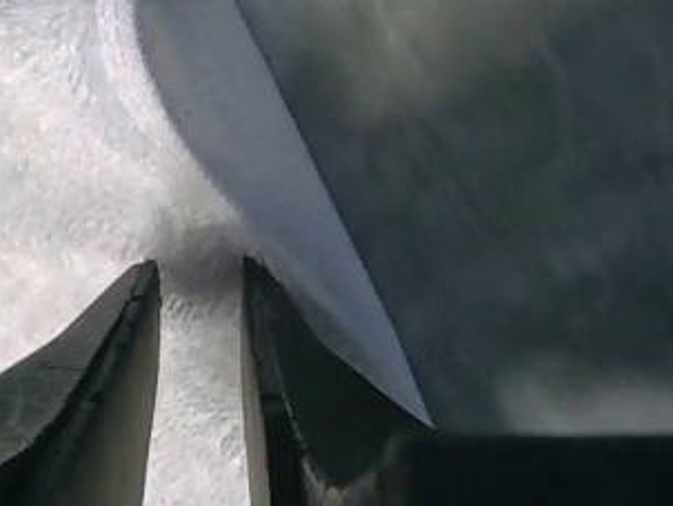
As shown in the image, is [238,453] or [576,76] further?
[238,453]

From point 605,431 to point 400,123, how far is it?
59 millimetres

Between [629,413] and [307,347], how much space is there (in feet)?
0.20

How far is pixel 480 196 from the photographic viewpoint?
0.438 ft

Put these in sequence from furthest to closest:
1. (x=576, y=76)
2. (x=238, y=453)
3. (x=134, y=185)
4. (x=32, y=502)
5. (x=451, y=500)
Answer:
(x=238, y=453) > (x=134, y=185) > (x=576, y=76) > (x=32, y=502) > (x=451, y=500)

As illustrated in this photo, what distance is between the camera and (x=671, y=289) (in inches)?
5.13

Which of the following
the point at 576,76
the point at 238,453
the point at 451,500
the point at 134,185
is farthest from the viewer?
the point at 238,453

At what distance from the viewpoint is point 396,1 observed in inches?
4.87

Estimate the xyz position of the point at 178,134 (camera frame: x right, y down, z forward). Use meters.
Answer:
(-0.024, -0.018, 0.131)

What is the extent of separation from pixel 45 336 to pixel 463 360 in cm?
8.0

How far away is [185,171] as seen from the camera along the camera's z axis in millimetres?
135

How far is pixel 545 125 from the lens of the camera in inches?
4.92

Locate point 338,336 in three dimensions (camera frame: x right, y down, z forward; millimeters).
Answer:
(0, 13, 142)

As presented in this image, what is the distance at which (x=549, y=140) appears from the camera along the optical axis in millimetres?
126

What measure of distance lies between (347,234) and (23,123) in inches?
2.30

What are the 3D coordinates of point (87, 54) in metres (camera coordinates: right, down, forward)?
(-0.039, -0.031, 0.133)

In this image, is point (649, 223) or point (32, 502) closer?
point (32, 502)

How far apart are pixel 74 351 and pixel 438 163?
6.1 centimetres

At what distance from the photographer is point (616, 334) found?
0.448 feet

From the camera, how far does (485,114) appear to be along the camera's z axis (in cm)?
12.7

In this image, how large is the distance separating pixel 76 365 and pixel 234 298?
5.0 cm

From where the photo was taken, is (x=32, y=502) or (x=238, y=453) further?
(x=238, y=453)

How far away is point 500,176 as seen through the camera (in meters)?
0.13
